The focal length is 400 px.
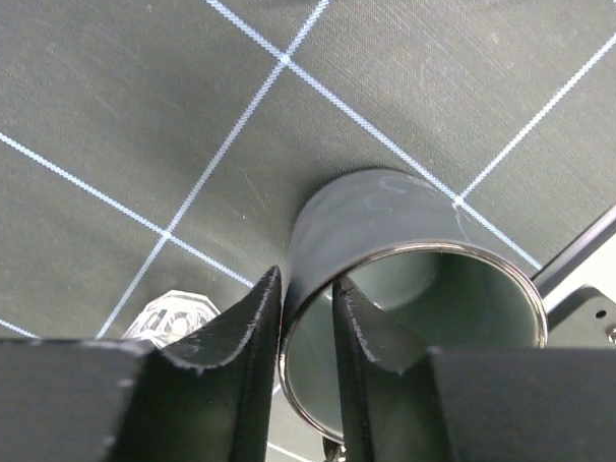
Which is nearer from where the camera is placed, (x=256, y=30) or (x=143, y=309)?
(x=256, y=30)

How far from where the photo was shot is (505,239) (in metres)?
0.210

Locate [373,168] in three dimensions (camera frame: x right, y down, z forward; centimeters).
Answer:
(3.2, -3.0, 19.2)

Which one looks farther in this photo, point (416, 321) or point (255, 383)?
point (416, 321)

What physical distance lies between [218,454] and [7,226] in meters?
0.197

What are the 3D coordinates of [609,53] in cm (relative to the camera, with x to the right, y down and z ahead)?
(13.3, -7.8, 17.2)

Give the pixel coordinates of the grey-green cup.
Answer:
[393,222]

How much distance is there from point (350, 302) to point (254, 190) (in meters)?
0.100

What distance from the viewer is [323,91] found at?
17.7cm

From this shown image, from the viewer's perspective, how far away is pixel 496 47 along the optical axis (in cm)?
17.0

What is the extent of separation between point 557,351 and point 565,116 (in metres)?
0.190

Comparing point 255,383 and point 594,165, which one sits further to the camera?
point 594,165

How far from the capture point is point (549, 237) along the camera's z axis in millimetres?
211

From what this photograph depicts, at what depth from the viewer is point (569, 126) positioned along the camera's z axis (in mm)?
186

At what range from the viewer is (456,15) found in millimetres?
165

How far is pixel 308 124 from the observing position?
0.183 m

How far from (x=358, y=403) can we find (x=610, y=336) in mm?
230

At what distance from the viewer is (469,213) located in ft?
0.667
